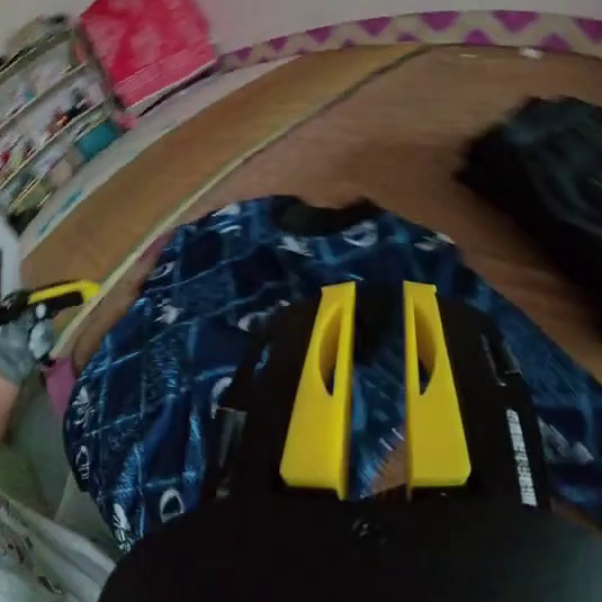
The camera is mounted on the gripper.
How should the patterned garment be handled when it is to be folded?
Grasp it gently by its edges and smooth out the wrinkles before folding.
Pixel (250, 30) is how far from the camera?
About 180.2 cm.
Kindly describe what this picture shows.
A gripper with yellow jaws is positioned above a dark blue patterned garment spread on a brown surface, with a black item to the right, another yellow-tipped device at the left and cluttered shelves in the background.
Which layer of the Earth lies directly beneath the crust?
The mantle
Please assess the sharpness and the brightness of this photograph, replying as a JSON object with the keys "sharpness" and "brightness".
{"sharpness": "blurred in places", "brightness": "somewhat dim"}
How far is pixel (162, 512) from me, looking through this camera?
Estimated at 33.1 cm.
need distance pixel (162, 512) to the point at (177, 324)
Estimated: 26.7 cm.
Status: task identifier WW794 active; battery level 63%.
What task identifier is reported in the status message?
WW794
